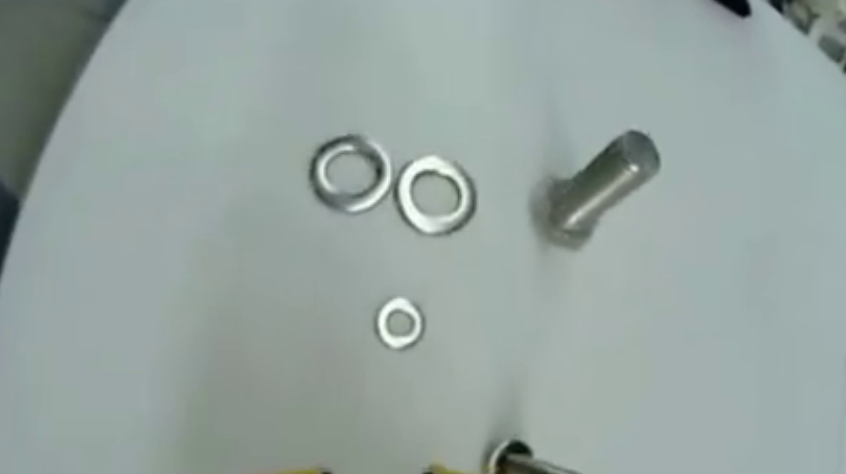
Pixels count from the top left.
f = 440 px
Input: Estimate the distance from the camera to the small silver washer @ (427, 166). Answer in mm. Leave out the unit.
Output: 187
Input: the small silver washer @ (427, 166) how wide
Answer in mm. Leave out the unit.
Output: 34
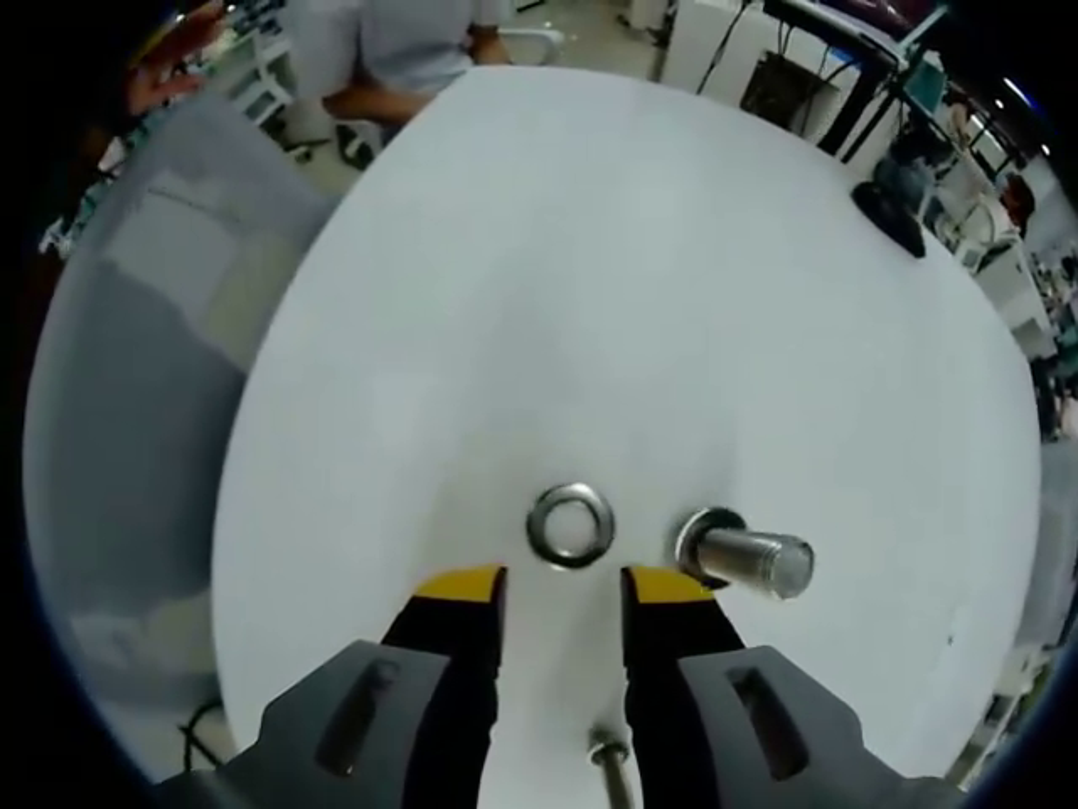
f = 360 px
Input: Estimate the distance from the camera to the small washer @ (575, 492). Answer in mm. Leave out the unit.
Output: 143
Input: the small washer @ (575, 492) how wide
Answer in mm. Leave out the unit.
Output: 35
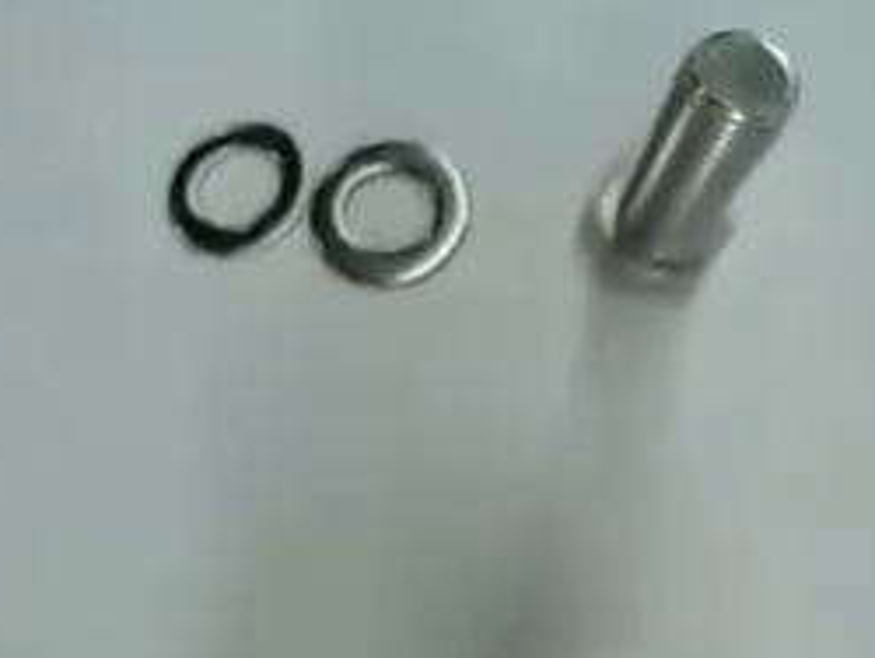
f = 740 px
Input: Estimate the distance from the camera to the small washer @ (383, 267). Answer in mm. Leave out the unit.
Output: 157
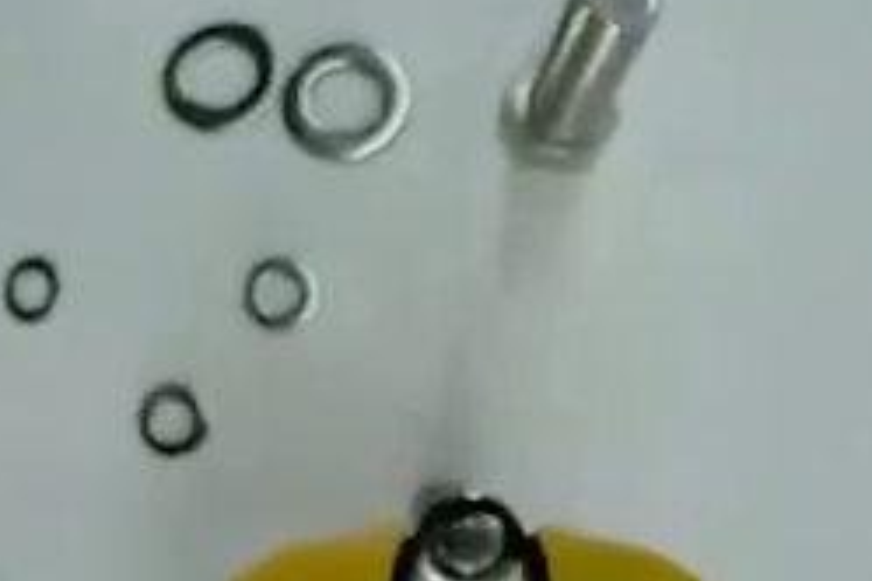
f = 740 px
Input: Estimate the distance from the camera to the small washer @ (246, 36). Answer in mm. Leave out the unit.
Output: 211
